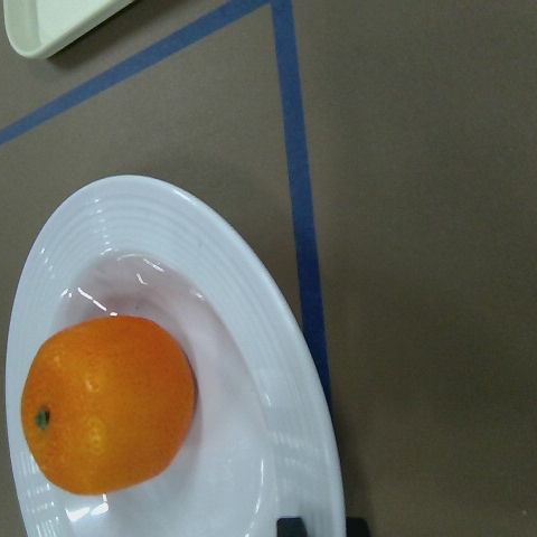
What depth would a depth sensor at the camera report for the orange at (110,394)?
7.3 inches.
How far apart are the orange at (110,394) and the plate at (132,245) in real space, point to point?
2.2 inches.
What's the depth to the plate at (132,245)?
7.9 inches.
How wide is the orange at (110,394), so I know how far to open the claw?
2.6 inches.
